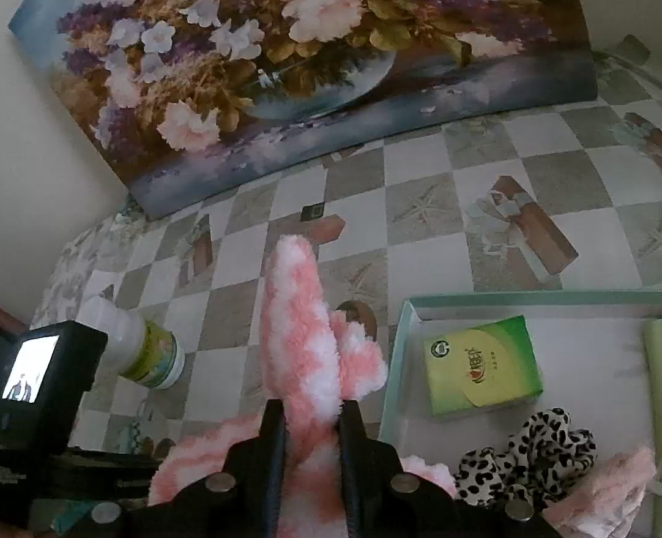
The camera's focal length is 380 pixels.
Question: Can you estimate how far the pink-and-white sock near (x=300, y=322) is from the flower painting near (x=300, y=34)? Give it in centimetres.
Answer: roughly 30.9 cm

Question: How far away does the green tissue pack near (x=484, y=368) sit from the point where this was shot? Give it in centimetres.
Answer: Estimated at 18.8 cm.

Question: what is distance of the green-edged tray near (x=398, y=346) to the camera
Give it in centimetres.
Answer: That's 21.7 cm.

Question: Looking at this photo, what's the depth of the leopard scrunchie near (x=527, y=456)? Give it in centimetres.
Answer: 15.3 cm, roughly.

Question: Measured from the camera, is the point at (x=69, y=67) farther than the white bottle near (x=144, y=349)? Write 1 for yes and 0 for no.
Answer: 1

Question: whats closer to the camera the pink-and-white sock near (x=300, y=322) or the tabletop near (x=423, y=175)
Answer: The nearer one is the pink-and-white sock.

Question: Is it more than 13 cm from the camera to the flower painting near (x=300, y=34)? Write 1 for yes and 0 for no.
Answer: 1

